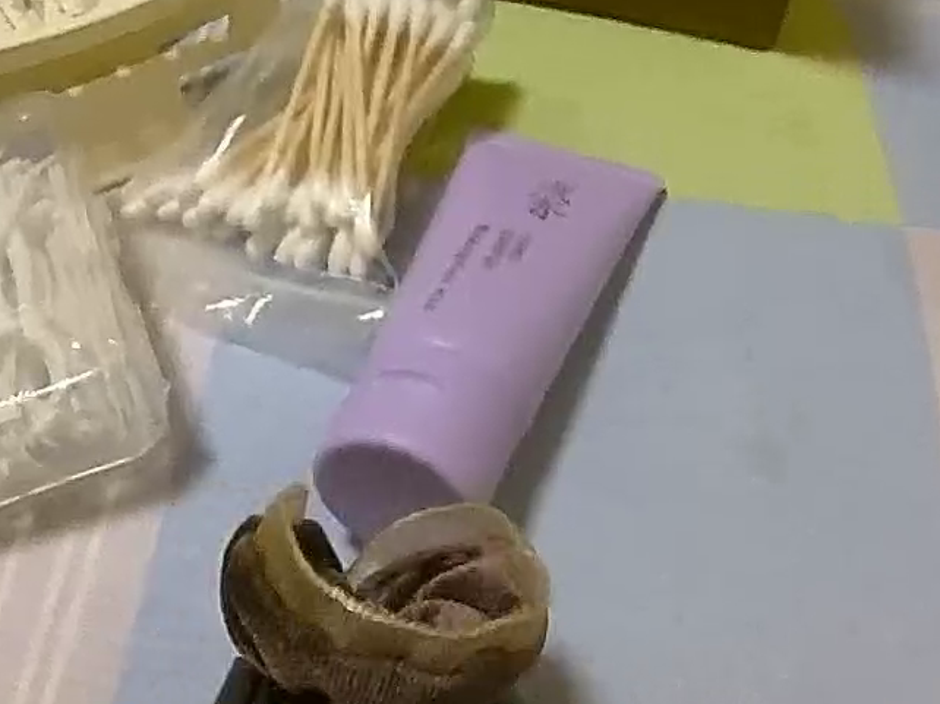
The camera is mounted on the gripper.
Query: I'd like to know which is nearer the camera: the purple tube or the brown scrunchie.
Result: the brown scrunchie
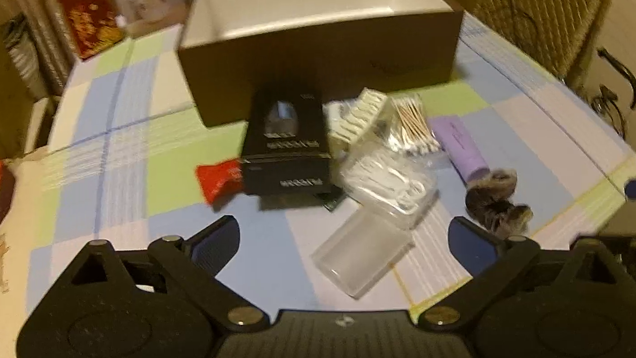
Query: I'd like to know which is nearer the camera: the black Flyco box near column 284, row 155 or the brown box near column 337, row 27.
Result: the black Flyco box
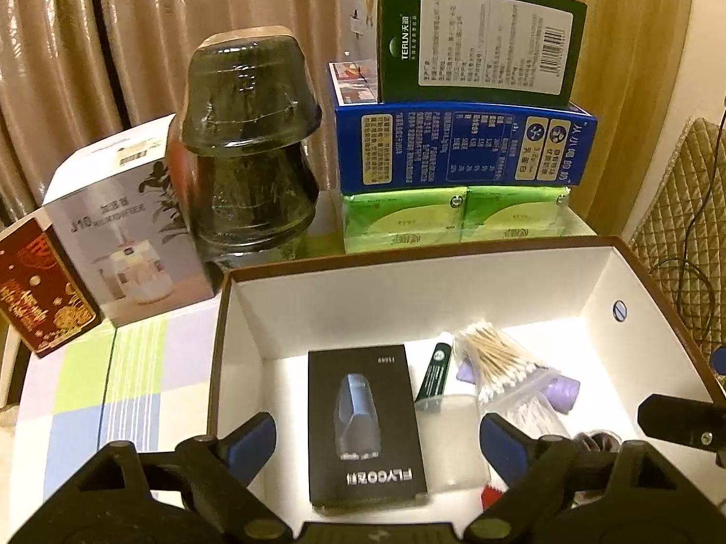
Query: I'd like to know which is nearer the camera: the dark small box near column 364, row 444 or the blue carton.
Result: the dark small box
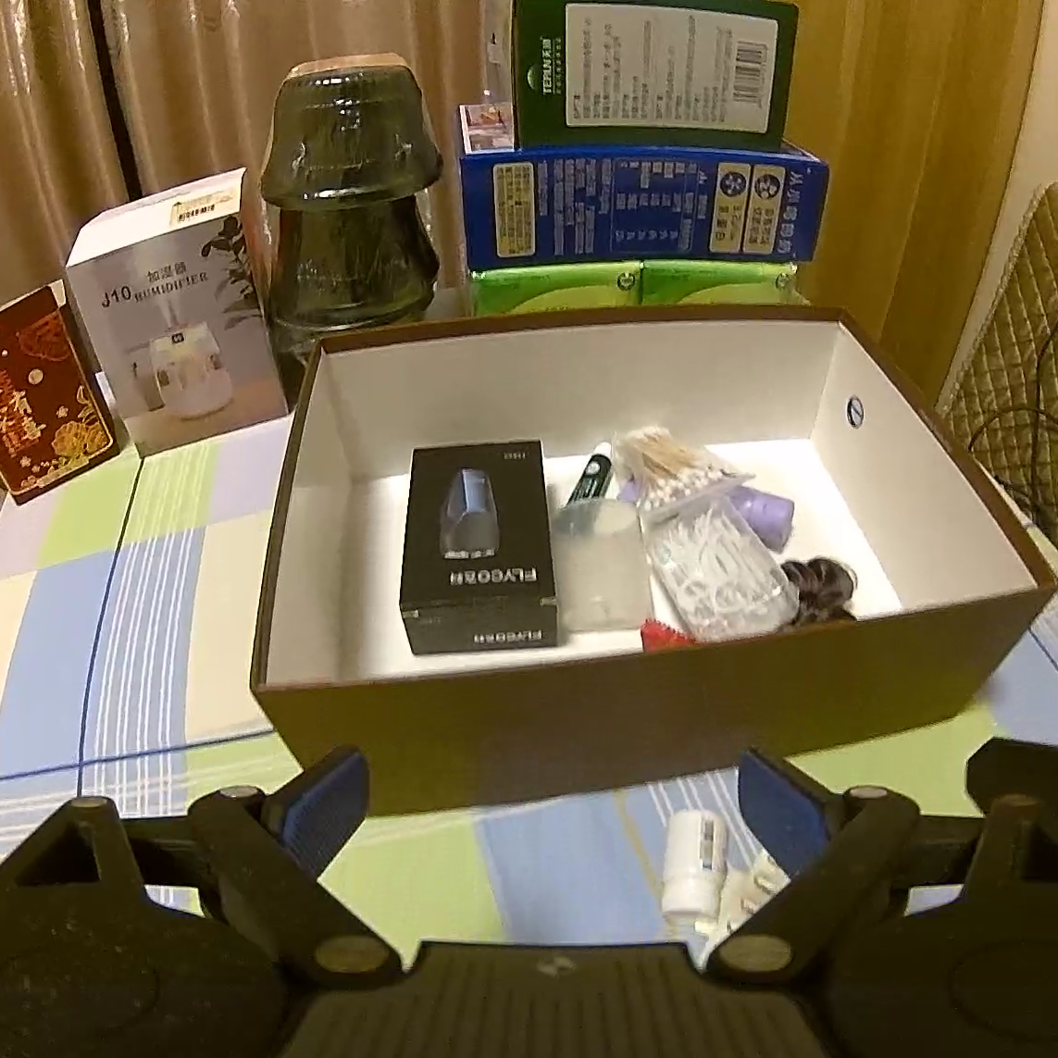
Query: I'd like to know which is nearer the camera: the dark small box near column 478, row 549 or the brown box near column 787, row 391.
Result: the dark small box
